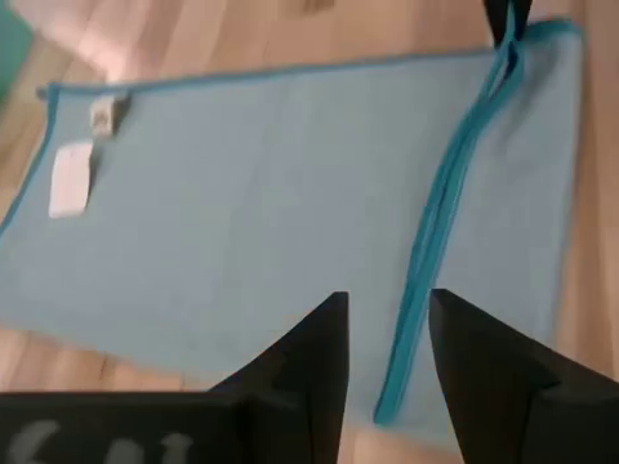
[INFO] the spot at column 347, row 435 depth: 16.0 cm
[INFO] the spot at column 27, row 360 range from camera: 25.6 cm
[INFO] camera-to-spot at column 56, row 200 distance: 30.3 cm
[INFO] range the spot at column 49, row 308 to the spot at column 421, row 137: 23.8 cm
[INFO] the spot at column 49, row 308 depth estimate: 26.5 cm
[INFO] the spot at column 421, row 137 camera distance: 19.4 cm
